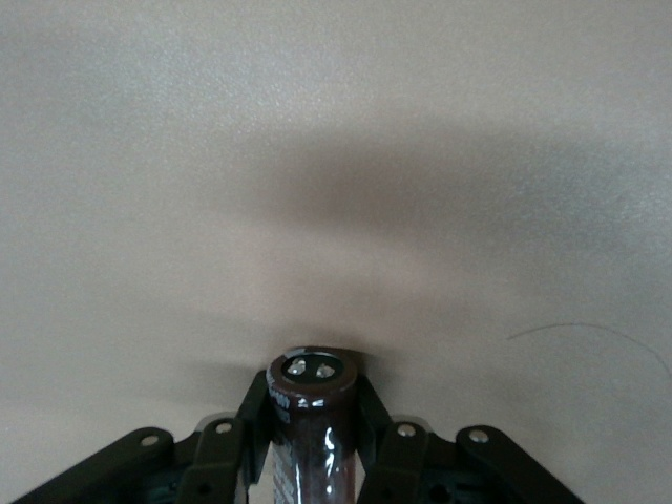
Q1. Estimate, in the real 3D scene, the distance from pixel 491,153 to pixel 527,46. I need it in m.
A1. Around 0.03 metres

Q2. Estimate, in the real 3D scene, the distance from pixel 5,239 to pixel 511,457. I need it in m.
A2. Around 0.18 metres

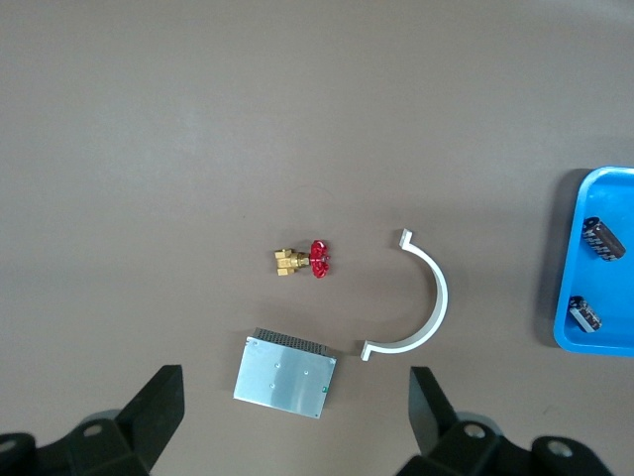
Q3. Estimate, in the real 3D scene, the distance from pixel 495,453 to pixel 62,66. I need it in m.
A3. Around 0.65 metres

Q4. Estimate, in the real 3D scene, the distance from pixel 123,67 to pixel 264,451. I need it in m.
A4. Around 0.60 metres

